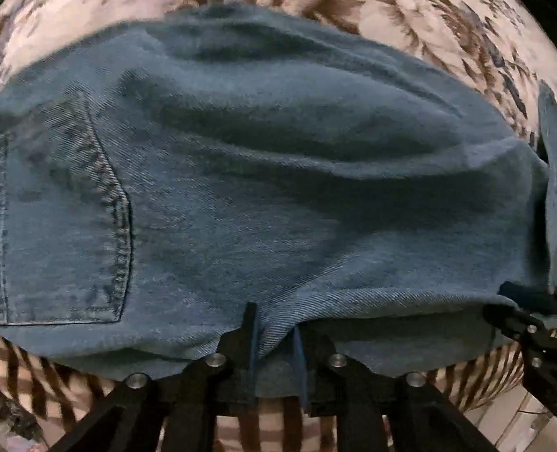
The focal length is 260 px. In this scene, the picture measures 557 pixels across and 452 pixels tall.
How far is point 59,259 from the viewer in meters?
0.093

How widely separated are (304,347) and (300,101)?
0.330 feet

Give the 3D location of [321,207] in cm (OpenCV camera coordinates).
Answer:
(1.9, -0.8, 11.3)

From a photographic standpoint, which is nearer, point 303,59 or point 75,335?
point 75,335

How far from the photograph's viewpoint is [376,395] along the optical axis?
0.058 metres

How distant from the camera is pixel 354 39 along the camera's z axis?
11.8 cm

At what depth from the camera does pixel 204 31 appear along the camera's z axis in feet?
0.346

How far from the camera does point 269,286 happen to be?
4.23 inches

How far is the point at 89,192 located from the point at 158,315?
67 mm

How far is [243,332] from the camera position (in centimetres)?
8.7

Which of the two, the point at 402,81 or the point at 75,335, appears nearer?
the point at 75,335

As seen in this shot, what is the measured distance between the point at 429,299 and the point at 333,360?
6.8 cm

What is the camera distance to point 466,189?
11.6cm

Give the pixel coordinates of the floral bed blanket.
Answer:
[428, 6]

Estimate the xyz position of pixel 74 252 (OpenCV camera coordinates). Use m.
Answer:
(-0.099, 0.011, 0.095)

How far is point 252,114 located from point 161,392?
110mm

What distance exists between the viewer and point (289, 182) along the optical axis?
109 millimetres
